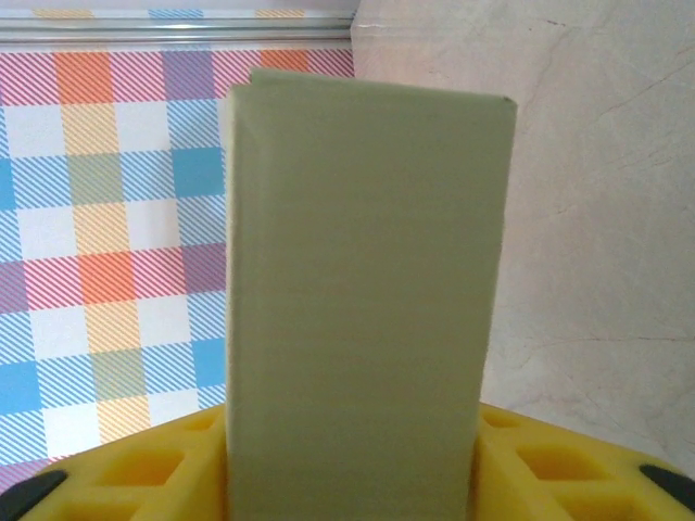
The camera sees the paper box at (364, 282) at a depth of 0.07 metres.
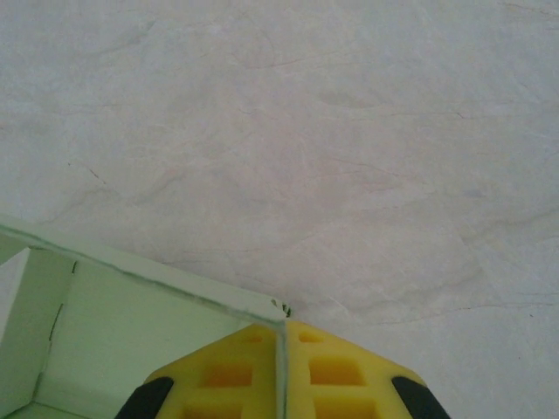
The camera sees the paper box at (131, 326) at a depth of 0.22 metres.
